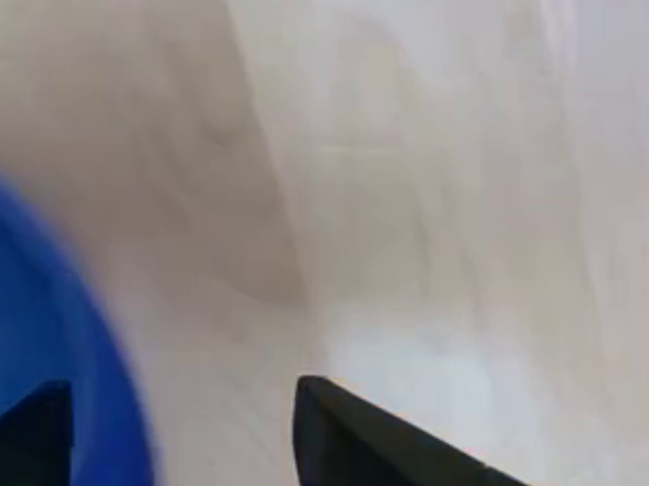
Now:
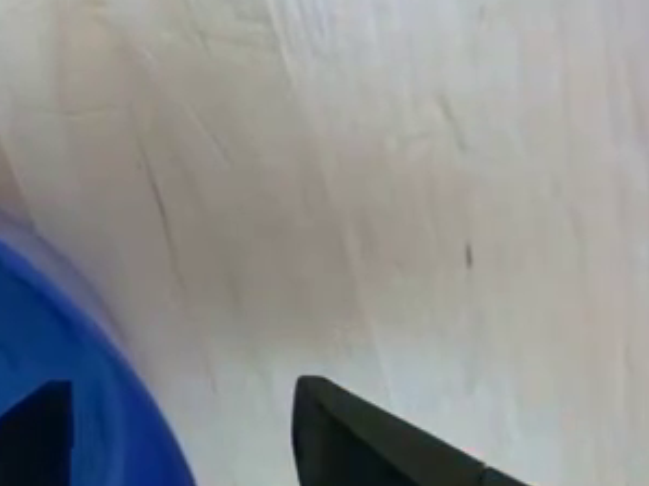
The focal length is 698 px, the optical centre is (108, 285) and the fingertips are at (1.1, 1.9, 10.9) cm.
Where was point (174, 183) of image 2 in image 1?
[442, 227]
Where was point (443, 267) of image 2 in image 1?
out of view
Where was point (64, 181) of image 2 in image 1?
[331, 211]
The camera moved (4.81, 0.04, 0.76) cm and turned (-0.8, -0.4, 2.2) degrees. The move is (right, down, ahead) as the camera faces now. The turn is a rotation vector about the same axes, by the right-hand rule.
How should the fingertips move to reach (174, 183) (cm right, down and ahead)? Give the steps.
In image 1: (442, 227)
Lens distortion: small
Corrected for the turn = (442, 227) rotated by (0.8, 0.4, -2.2) degrees = (446, 204)
Disparity in x = 446 - 174 = 272 px
Pixels from centre = 446 - 108 = 338 px
Depth = (focal length * move right - pixels from centre * move ahead) / disparity = (698 * 4.81 - 338 * 0.76) / 272 = (3357.38 - 256.88) / 272 = 3100.5 / 272 = 11.4 cm
Right of the camera = (x - centre x) * depth / focal length = (174 - 108) * 11.4 / 698 = 1.1 cm
Down from the camera = (y - centre y) * depth / focal length = (183 - 285) * 11.4 / 698 = -1.7 cm
Offset = (right, down, depth) - fingertips = (1.1, -1.7, 11.4) - (1.1, 1.9, 10.9) = (0.0, -3.6, 0.5) cm
Between the fingers? no
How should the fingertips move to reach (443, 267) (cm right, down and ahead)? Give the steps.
In image 1: out of view, so can't triangulate
Estimated depth ≈ 11.4 cm
Right of the camera = (x - centre x) * depth / focal length = (443 - 108) * 11.4 / 698 = 5.5 cm
Down from the camera = (y - centre y) * depth / focal length = (267 - 285) * 11.4 / 698 = -0.3 cm
Offset = (right, down, depth) - fingertips = (5.5, -0.3, 11.4) - (1.1, 1.9, 10.9) = (4.4, -2.2, 0.5) cm
Between the fingers? no
